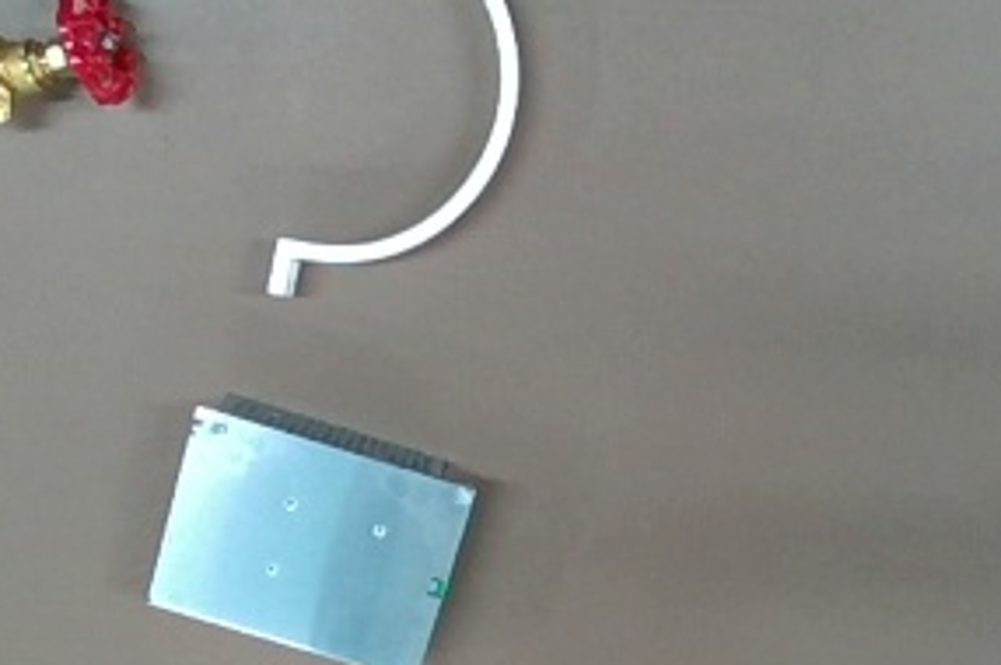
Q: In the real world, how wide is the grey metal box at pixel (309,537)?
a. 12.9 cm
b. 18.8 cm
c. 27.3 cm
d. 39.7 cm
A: a
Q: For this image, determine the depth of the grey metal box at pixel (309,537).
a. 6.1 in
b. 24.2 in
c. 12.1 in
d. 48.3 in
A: b
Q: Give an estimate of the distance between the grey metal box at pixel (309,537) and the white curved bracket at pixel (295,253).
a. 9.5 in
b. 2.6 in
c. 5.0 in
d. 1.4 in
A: c
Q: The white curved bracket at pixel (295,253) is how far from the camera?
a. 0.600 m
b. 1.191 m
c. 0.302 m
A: a
